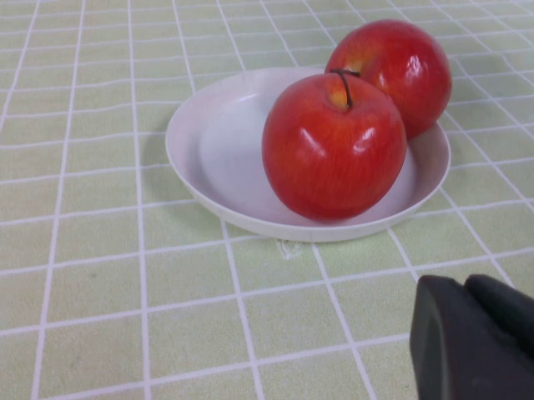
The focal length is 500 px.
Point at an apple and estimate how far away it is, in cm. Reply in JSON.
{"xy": [394, 54], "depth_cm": 30.4}
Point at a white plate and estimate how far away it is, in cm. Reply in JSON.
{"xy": [215, 129], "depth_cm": 36.9}
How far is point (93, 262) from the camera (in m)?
0.28
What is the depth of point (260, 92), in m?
0.40
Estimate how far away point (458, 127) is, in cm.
37.9
